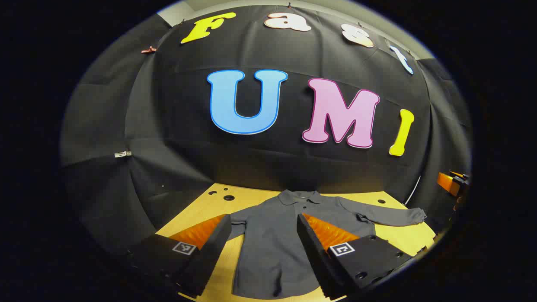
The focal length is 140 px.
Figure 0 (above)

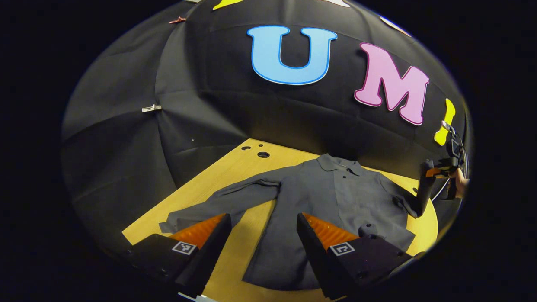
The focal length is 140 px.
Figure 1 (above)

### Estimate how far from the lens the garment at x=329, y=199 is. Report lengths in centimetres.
35.4 centimeters

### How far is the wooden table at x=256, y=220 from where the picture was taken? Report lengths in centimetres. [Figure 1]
29.6 centimeters

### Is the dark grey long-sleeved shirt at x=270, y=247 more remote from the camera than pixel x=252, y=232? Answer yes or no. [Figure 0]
no

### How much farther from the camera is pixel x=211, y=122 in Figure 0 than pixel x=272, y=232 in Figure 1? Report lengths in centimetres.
32.2 centimeters

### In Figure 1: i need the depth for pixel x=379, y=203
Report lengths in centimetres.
31.8 centimeters

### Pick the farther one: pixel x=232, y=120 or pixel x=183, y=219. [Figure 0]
pixel x=232, y=120

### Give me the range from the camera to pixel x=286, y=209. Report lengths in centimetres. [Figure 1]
32.4 centimeters

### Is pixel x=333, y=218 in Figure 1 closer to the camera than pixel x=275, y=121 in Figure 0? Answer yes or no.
yes

